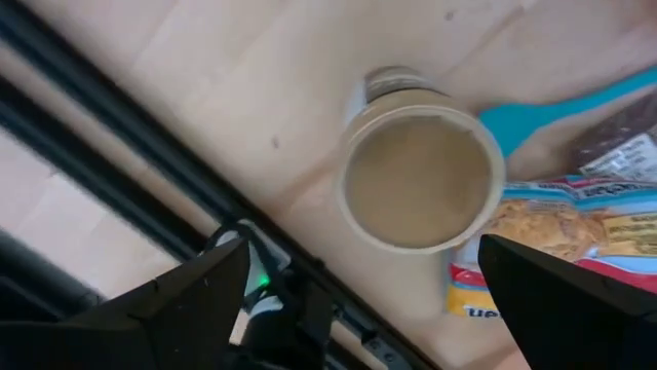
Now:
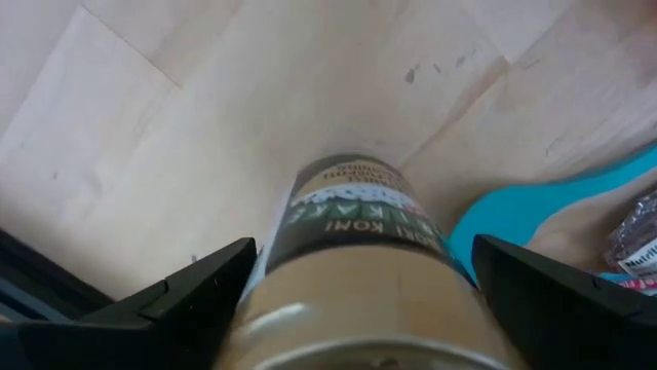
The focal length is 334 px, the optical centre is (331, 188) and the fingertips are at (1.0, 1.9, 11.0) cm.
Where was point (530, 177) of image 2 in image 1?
[527, 98]
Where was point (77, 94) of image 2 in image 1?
out of view
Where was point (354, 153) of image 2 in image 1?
[401, 68]
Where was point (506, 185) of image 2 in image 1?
[509, 103]
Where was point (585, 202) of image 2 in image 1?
[566, 122]
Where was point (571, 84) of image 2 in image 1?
[567, 30]
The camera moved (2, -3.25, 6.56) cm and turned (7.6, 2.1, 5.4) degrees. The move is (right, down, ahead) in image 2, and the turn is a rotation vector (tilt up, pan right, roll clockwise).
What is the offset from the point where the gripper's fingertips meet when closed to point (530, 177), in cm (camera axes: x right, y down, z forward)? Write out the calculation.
Same point in image 1: (527, 98)
Lens distortion: small
Without the rotation = (527, 98) rotated by (-7.6, -2.1, -5.4) degrees = (499, 129)
Parallax in y = 129 − 177 = -48 px
Pixels from centre = 129 − 188 = -59 px
Depth = (focal length × move down − pixels from centre × move ahead) / parallax = (334 × (-3.25) − (-59) × 6.56) / (-48) = (-1085.5 − (-387.04)) / (-48) = -698.46 / (-48) = 14.6 cm
Right of the camera = (x − centre x) × depth / focal length = (530 − 331) × 14.6 / 334 = 8.7 cm
Down from the camera = (y − centre y) × depth / focal length = (177 − 188) × 14.6 / 334 = -0.5 cm
From the fingertips = (right, down, depth) − fingertips = (8.7, -0.5, 14.6) − (1.0, 1.9, 11.0) = (7.7, -2.4, 3.6) cm
Is that point where the fingertips would close? no
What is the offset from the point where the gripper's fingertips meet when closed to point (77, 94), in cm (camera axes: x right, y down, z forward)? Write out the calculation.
Same point in image 1: out of view, so can't triangulate
Depth by eye ≈ 12.9 cm
Right of the camera = (x − centre x) × depth / focal length = (77 − 331) × 12.9 / 334 = -9.8 cm
Down from the camera = (y − centre y) × depth / focal length = (94 − 188) × 12.9 / 334 = -3.6 cm
From the fingertips = (right, down, depth) − fingertips = (-9.8, -3.6, 12.9) − (1.0, 1.9, 11.0) = (-10.8, -5.5, 1.9) cm
Is that point where the fingertips would close? no
